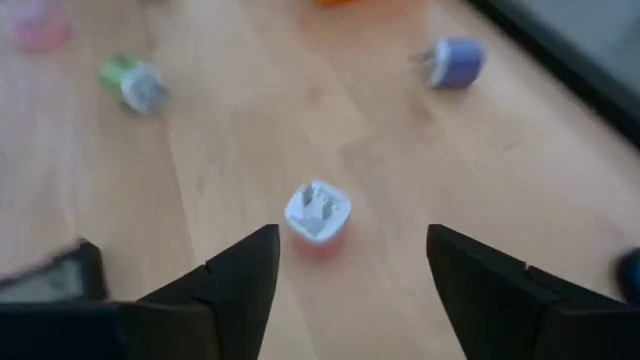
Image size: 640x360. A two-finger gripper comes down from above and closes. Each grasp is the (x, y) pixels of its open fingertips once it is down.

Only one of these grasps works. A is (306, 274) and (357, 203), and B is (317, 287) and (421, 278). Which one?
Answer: A

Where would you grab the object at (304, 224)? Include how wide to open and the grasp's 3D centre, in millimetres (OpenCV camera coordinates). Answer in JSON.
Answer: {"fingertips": [[271, 228], [367, 223]], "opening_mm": 56, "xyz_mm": [-1, 25, 191]}

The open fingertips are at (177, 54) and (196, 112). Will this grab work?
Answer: No

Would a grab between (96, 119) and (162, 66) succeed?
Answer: Yes

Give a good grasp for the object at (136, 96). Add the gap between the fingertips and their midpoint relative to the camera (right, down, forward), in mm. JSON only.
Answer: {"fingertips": [[101, 110], [174, 76]], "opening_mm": 59, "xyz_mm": [-140, -70, 250]}

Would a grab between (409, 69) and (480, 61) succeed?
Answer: Yes

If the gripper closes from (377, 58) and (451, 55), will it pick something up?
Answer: No

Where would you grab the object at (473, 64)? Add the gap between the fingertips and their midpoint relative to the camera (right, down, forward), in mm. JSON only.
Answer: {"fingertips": [[411, 56], [491, 78]], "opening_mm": 64, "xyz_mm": [104, -94, 260]}

